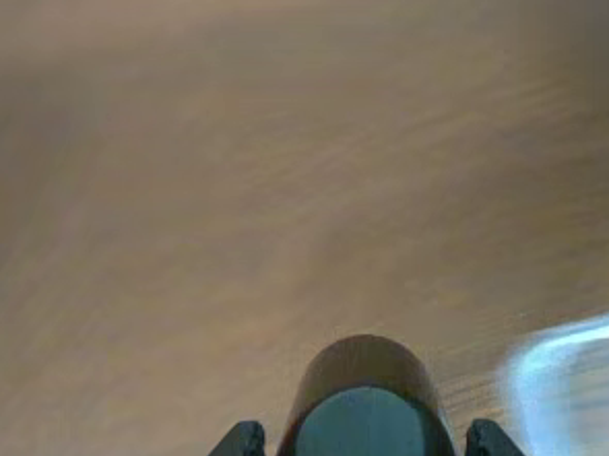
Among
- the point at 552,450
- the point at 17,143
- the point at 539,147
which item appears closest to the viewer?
the point at 552,450

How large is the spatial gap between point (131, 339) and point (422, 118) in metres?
0.196

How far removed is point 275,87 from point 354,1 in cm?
6.9

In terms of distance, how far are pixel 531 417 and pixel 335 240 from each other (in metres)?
0.138

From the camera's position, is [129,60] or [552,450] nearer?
[552,450]

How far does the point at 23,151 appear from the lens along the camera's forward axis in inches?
15.12

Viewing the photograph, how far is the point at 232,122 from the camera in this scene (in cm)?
37.8

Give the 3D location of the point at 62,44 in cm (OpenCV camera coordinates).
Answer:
(-13.6, -10.4, 39.4)

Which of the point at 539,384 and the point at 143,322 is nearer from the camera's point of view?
the point at 539,384

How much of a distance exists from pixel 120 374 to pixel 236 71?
17.5cm

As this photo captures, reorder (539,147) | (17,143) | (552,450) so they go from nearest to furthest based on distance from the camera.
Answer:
(552,450) < (539,147) < (17,143)

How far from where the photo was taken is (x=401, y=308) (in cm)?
35.1

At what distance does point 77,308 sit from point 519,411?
0.776 feet

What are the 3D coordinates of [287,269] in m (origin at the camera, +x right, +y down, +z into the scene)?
(-0.008, 0.022, 0.360)

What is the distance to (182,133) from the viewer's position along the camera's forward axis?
0.379 metres

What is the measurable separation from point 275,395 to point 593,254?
0.605 feet

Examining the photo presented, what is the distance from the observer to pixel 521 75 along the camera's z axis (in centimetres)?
36.9

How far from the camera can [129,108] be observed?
38.4 centimetres

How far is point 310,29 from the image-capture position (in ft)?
1.259

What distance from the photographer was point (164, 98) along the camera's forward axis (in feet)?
1.258

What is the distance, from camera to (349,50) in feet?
1.246

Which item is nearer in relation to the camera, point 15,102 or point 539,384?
point 539,384

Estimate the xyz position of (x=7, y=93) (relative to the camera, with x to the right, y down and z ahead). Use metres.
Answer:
(-0.165, -0.075, 0.391)
